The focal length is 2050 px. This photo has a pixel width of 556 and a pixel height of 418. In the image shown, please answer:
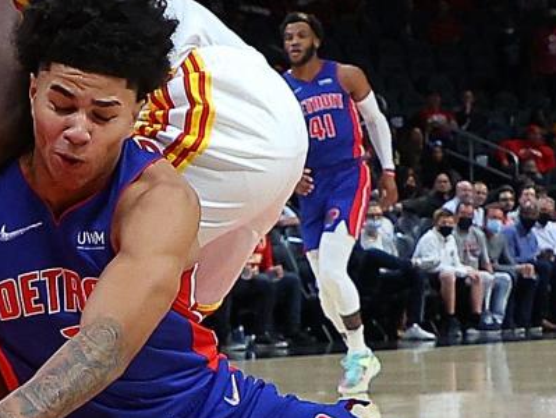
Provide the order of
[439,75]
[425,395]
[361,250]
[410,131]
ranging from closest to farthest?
[425,395] < [361,250] < [410,131] < [439,75]

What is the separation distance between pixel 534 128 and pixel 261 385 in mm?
20623

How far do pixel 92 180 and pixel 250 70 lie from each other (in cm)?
77

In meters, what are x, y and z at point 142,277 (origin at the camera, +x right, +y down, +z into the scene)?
(-0.23, 0.12, 3.48)

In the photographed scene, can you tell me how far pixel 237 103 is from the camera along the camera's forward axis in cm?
424

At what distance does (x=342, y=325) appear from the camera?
11543 mm

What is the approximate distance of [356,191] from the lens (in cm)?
1157

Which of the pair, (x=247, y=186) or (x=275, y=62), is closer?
(x=247, y=186)

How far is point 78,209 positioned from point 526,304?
52.1 feet

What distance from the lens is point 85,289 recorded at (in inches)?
144

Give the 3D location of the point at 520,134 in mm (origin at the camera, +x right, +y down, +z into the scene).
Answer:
(2849, -875, 24432)

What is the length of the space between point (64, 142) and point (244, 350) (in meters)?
12.3

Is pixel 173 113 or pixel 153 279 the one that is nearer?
pixel 153 279

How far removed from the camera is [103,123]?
11.8ft

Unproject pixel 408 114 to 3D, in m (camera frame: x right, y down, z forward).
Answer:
(1.48, -1.06, 23.37)

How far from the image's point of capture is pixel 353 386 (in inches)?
438

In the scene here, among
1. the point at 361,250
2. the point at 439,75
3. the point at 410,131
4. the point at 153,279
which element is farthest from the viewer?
the point at 439,75

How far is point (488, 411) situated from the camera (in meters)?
10.2

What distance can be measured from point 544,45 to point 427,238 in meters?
9.25

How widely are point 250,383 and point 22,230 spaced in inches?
20.7

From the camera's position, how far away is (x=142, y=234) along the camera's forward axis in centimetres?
355

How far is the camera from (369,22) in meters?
25.3

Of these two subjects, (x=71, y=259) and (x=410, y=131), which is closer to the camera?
(x=71, y=259)
